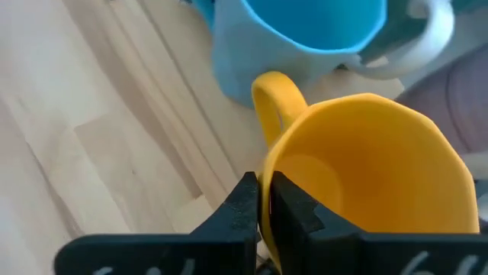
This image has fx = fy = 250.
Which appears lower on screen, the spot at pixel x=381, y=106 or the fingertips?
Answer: the fingertips
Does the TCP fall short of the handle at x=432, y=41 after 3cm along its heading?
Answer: yes
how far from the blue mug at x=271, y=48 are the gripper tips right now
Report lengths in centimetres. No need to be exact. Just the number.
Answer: 7
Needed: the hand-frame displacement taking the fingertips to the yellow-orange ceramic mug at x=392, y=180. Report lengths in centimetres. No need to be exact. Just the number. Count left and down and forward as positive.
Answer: (-7, 1, 2)
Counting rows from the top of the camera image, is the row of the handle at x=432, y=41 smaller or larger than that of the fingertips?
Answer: smaller
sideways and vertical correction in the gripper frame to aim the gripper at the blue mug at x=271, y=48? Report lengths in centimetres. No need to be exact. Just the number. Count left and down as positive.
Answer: (-1, -5)
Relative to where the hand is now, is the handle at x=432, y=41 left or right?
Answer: right
